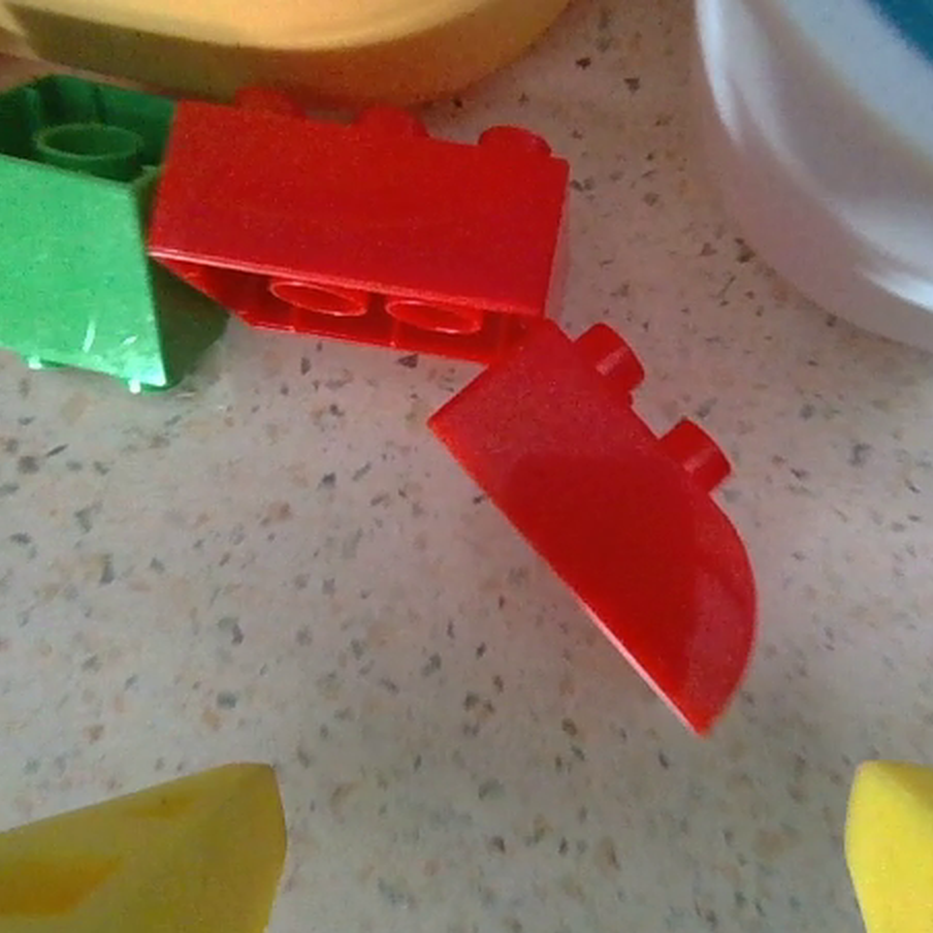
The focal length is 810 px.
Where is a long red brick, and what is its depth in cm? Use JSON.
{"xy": [364, 228], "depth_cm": 9.4}
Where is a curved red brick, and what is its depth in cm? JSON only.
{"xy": [601, 517], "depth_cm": 9.2}
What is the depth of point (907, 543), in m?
0.122
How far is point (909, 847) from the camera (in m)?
0.079
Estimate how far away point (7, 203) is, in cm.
9.9
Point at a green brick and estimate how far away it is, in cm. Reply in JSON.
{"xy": [44, 248], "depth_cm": 10.2}
